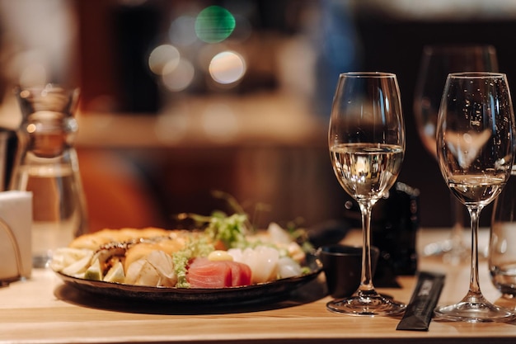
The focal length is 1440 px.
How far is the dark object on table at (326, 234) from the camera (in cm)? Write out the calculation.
Opposite edges: (307, 237), (350, 227)
Physical size ≈ 5.0 cm
Size in pixels = sqrt((350 - 307)^2 + (237 - 227)^2) = 44 px
Depth = focal length * physical size / size in pixels = 1440 * 5.0 / 44 = 163.6 cm
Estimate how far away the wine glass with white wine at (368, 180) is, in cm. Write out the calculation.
Opposite edges: (366, 71), (364, 315)
Physical size ≈ 22.6 cm
Size in pixels = sqrt((366 - 364)^2 + (315 - 71)^2) = 244 px
Depth = focal length * physical size / size in pixels = 1440 * 22.6 / 244 = 133.4 cm
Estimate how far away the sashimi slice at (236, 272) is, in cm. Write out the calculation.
Opposite edges: (225, 261), (250, 284)
Physical size ≈ 3.2 cm
Size in pixels = sqrt((250 - 225)^2 + (284 - 261)^2) = 34 px
Depth = focal length * physical size / size in pixels = 1440 * 3.2 / 34 = 135.5 cm
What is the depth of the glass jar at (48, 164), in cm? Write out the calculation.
Opposite edges: (31, 86), (42, 267)
Physical size ≈ 20.1 cm
Size in pixels = sqrt((42 - 31)^2 + (267 - 86)^2) = 181 px
Depth = focal length * physical size / size in pixels = 1440 * 20.1 / 181 = 159.9 cm
